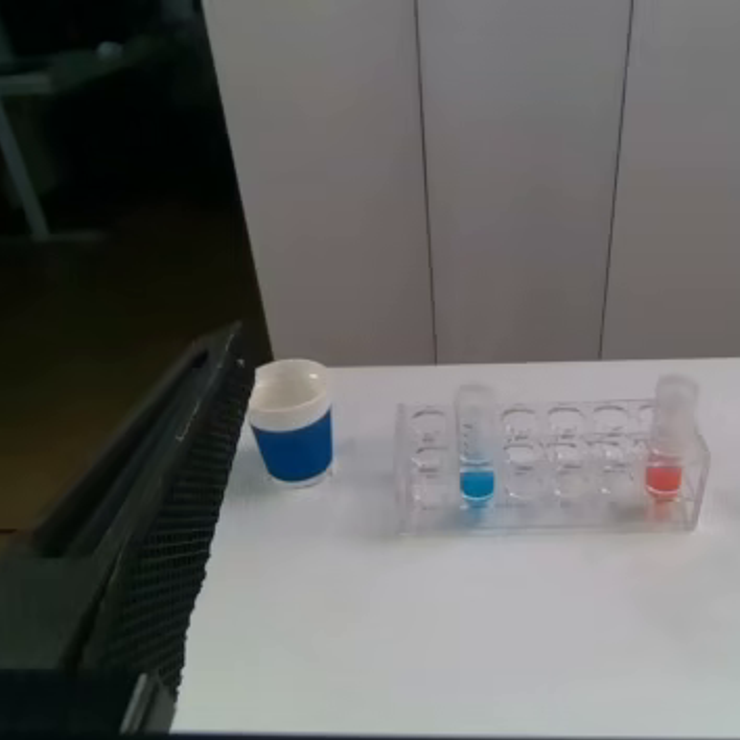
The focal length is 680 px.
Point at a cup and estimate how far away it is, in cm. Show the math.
Pixel: (289, 394)
Edges: (289, 360), (289, 483)
Size in the image = 483 - 360 = 123 px
Actual size ~ 10.7 cm
Distance = focal length * actual size / size in the image = 680 * 10.7 / 123 = 59.2 cm
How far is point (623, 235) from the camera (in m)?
1.452
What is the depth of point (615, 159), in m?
1.375
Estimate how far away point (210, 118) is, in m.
3.563
